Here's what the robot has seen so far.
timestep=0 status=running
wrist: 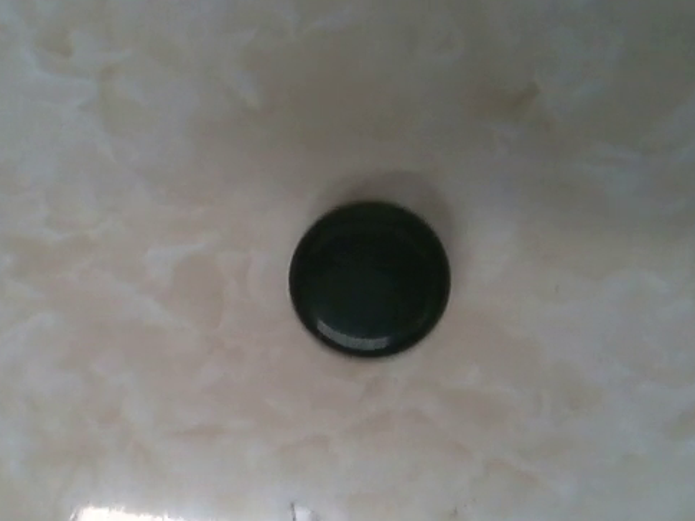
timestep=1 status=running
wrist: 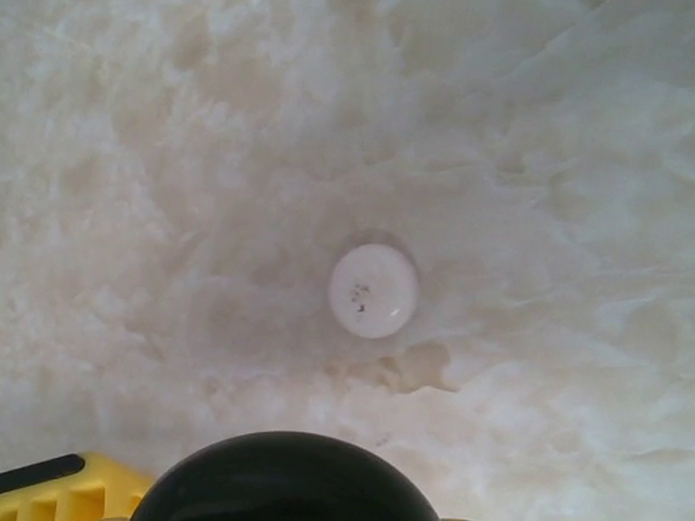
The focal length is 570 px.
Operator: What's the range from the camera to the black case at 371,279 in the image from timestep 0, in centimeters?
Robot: Close to 16.8 cm.
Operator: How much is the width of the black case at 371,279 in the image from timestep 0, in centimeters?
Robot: 4.8 cm
